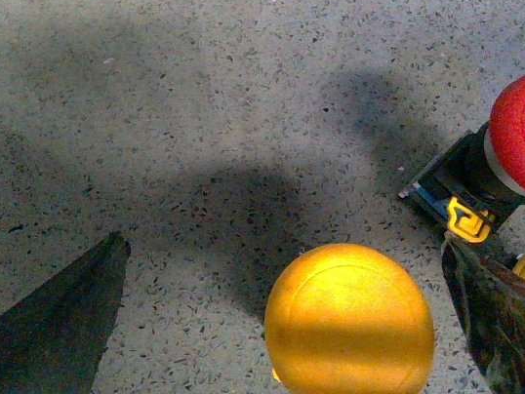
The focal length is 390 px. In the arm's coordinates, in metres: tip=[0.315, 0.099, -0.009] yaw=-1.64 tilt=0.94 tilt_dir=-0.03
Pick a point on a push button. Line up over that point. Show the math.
Push button: pixel (349, 316)
Going straight down, the gripper lands at: (271, 281)
Error right in the image ≈ 0.013 m
Error up in the image ≈ -0.017 m
Image right, in the arm's axes = (cos(yaw), sin(yaw)) = (cos(-1.64), sin(-1.64)) = (-0.069, -0.998)
Image up, in the arm's axes = (-sin(yaw), cos(yaw)) = (0.998, -0.069)
Move = error right · image right + error up · image up = 0.013 · (-0.069, -0.998) + (-0.017) · (0.998, -0.069) = (-0.018, -0.012) m
Goal = tip + move = (0.315, 0.099) + (-0.018, -0.012) = (0.297, 0.087) m
Distance to move = √((-0.018)² + (-0.012)²) = 0.022 m
Already lined up (within 0.02 m)? 0.022 ≥ 0.02, so no
